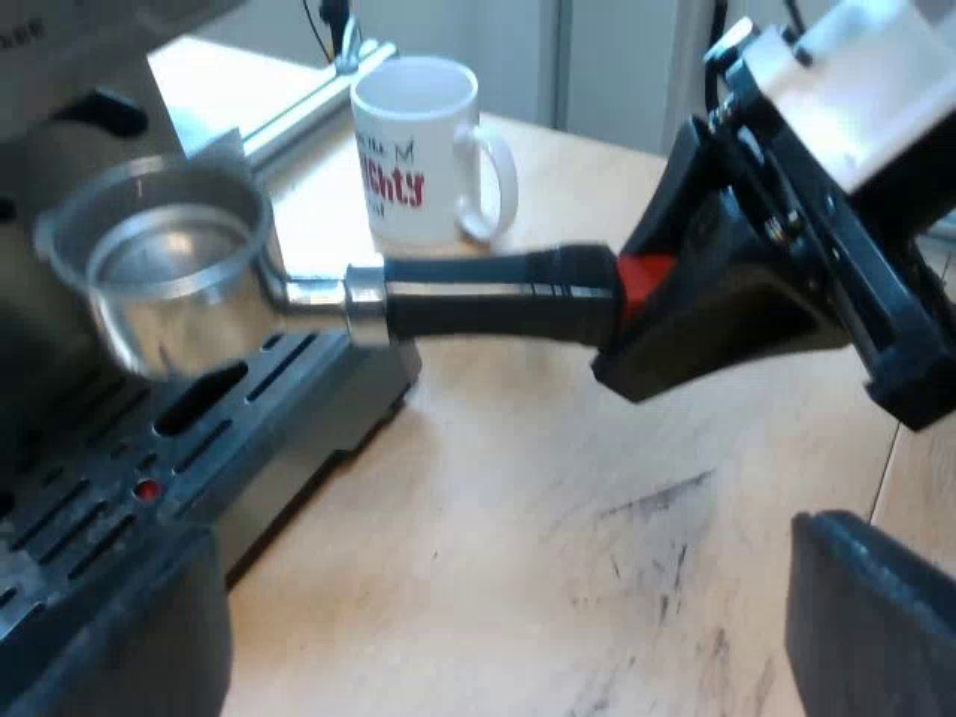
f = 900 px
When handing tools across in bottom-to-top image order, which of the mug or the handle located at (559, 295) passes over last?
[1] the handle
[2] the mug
[2] the mug
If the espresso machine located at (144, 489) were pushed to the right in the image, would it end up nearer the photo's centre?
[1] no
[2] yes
[2] yes
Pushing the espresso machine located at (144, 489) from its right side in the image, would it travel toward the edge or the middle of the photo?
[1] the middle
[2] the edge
[2] the edge
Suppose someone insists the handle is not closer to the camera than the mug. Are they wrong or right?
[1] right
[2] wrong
[2] wrong
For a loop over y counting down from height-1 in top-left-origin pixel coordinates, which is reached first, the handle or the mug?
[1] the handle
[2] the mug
[1] the handle
